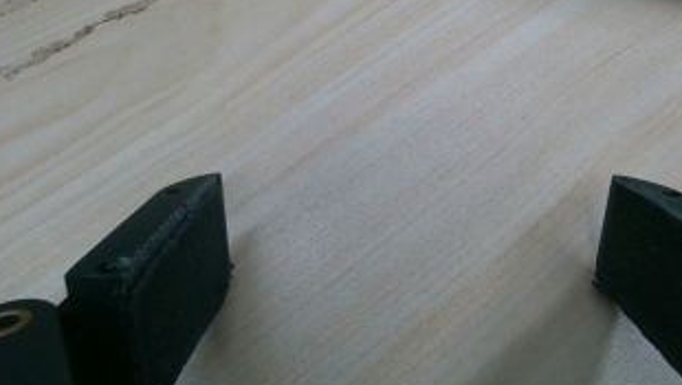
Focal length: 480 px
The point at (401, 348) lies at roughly 10 centimetres from the camera.
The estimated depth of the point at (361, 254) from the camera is 11 centimetres.
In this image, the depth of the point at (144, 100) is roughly 13 centimetres.
